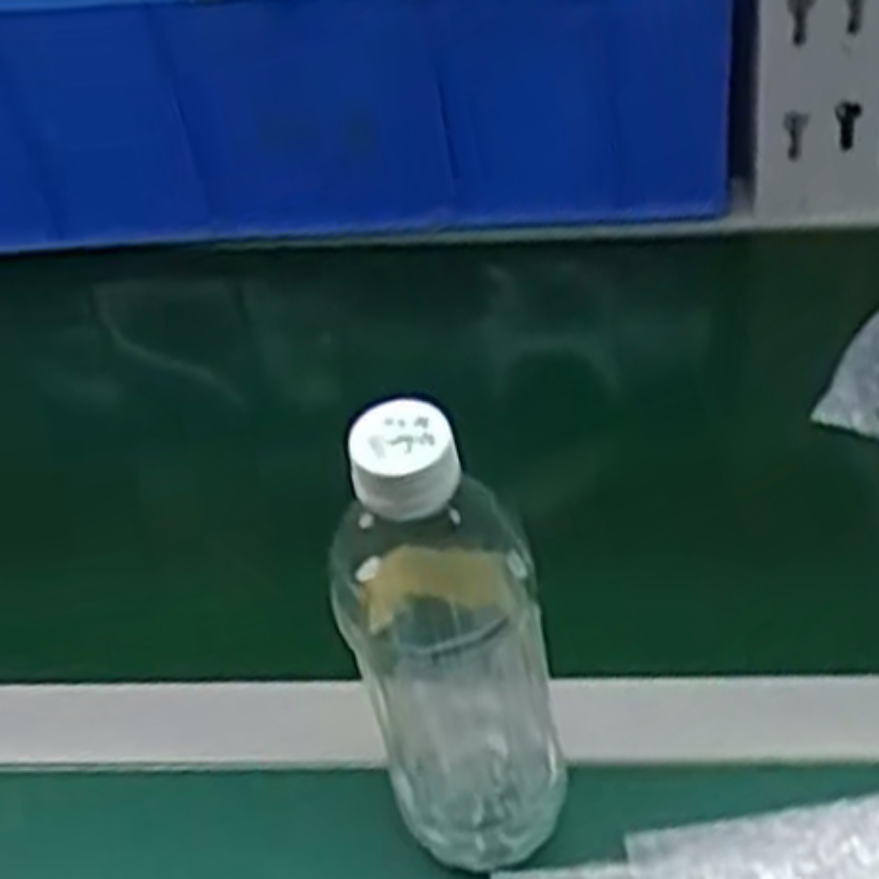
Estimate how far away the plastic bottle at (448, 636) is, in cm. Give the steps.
Edges: (373, 406), (527, 860)
Actual span ≈ 16.6 cm
Apparent span = √((527 − 373)² + (860 − 406)²) = 479 px
Focal length ≈ 1440 px
Depth = focal length × actual span ÷ apparent span = 1440 × 16.6 ÷ 479 = 49.9 cm
